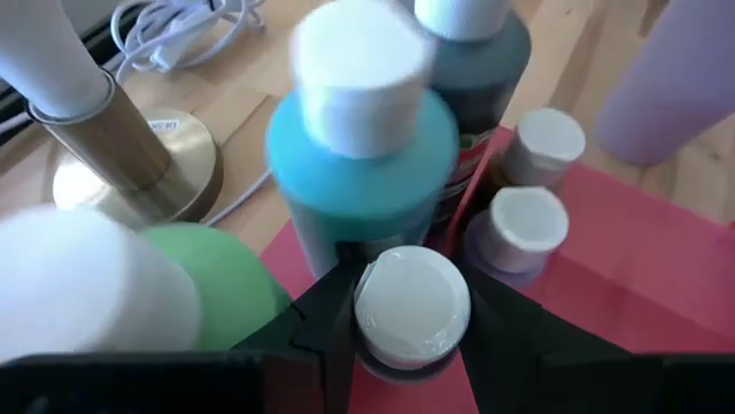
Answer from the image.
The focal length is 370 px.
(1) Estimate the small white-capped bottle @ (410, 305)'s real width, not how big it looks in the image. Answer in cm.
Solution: 2.7 cm
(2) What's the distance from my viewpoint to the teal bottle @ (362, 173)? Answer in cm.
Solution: 8.5 cm
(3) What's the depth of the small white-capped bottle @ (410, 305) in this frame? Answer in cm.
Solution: 8.8 cm
